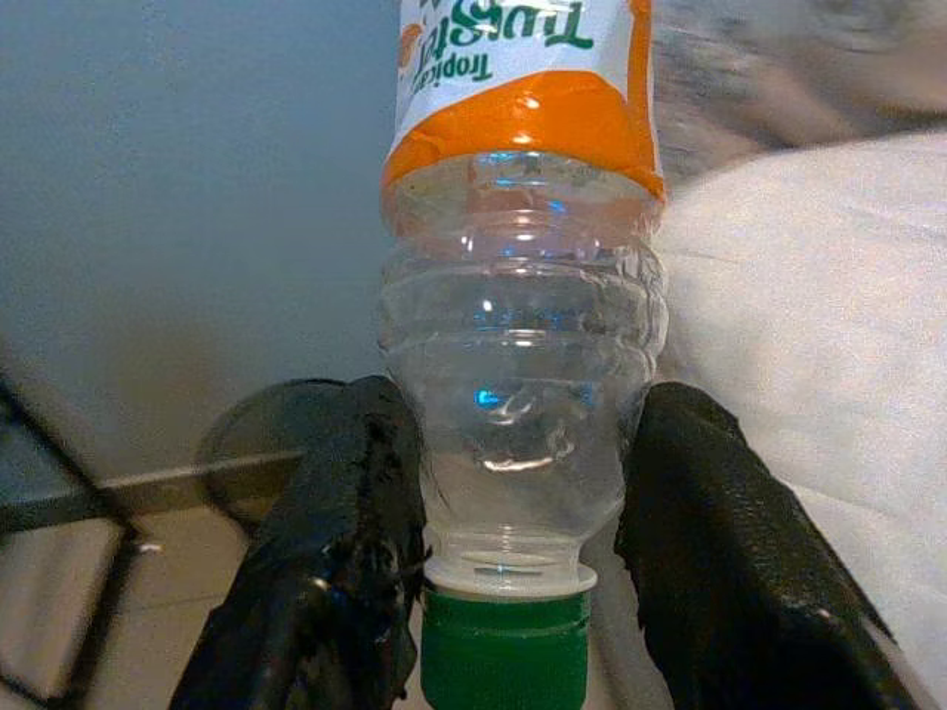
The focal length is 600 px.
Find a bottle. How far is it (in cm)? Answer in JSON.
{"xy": [524, 314], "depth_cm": 8.6}
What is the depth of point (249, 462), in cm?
95.0
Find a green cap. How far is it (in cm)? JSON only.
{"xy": [497, 654], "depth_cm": 8.2}
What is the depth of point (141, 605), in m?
0.922
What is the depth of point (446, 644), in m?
0.083
